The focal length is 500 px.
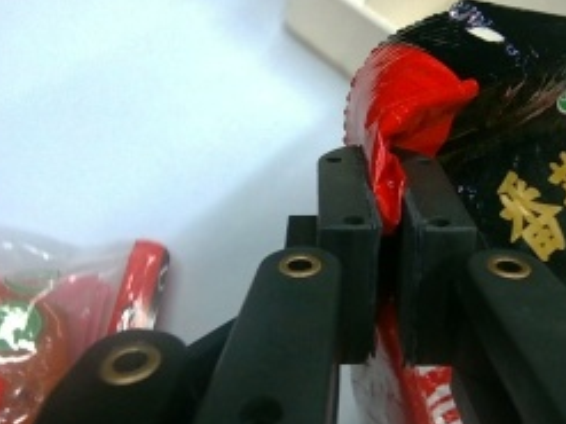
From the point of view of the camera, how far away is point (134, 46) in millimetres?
279

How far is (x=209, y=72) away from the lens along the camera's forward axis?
0.910ft

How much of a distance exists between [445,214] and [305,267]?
25mm

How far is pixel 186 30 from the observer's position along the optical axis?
29.3cm

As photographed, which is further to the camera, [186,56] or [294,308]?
[186,56]

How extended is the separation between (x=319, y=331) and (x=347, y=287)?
2.2 cm

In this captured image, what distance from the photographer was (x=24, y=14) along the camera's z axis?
10.99 inches

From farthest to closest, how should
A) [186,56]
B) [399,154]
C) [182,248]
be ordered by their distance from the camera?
[186,56], [182,248], [399,154]

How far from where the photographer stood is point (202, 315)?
202 millimetres

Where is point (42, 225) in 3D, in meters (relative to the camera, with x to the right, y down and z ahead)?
(-0.097, 0.006, 0.214)

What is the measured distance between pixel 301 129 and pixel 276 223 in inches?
2.42

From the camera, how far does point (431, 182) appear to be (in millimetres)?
92

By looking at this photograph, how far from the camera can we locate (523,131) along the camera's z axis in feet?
0.412

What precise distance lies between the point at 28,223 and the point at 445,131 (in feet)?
0.576

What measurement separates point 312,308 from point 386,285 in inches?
1.16

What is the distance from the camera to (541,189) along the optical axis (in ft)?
0.406

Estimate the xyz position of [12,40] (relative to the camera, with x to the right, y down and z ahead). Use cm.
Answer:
(-13.5, -8.7, 26.8)

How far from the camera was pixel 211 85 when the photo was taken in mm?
272

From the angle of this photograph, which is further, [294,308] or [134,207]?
[134,207]

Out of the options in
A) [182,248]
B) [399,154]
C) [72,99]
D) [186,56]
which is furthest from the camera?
[186,56]

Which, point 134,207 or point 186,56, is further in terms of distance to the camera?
point 186,56

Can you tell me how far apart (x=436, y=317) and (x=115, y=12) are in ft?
0.906

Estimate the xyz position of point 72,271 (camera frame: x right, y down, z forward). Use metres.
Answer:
(-0.078, 0.022, 0.196)
